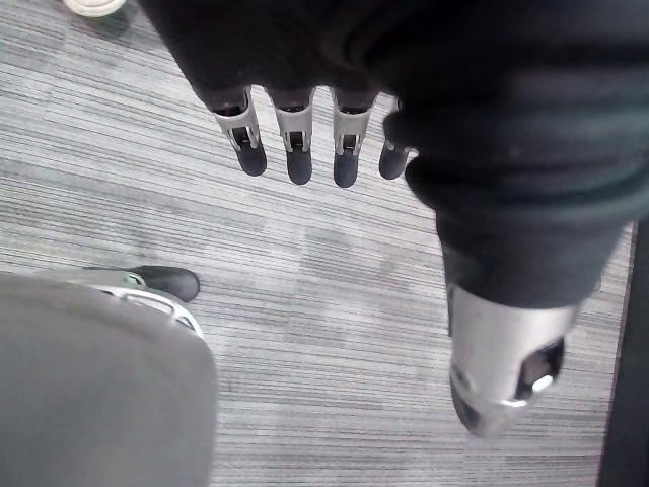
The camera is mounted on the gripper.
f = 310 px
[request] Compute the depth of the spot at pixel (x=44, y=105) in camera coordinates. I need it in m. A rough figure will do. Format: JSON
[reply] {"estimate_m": 0.53}
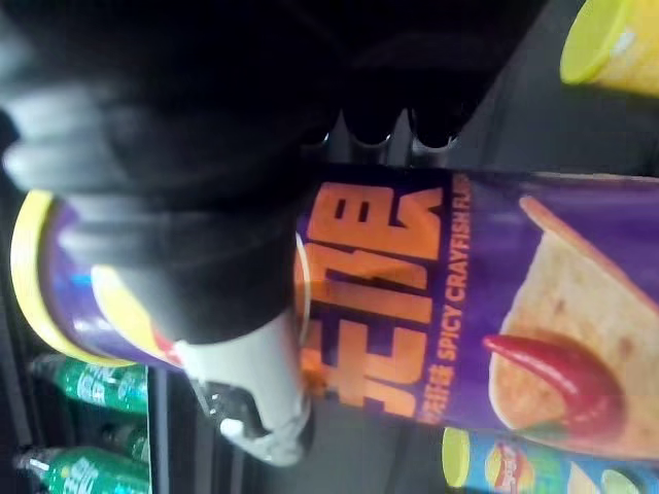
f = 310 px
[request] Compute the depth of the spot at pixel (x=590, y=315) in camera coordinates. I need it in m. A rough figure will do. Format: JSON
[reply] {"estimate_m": 0.07}
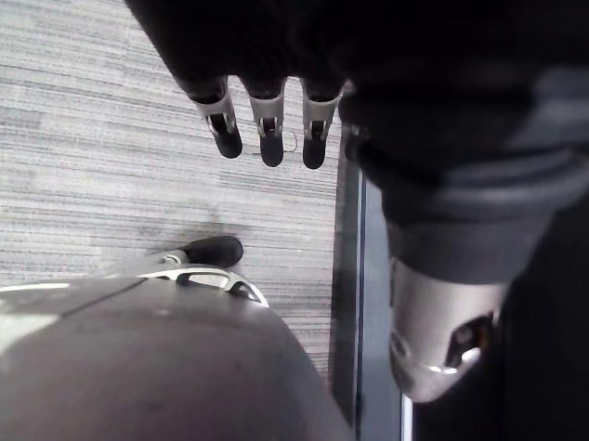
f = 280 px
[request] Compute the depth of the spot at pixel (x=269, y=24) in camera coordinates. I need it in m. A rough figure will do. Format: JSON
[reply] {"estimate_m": 0.07}
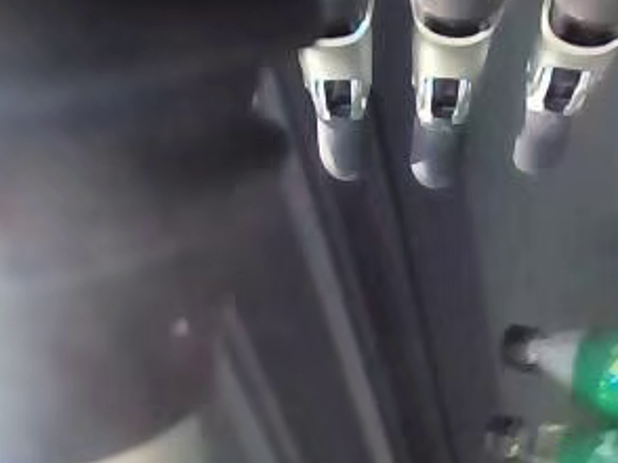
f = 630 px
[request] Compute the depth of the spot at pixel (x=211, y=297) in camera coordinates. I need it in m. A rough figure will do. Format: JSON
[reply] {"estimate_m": 0.07}
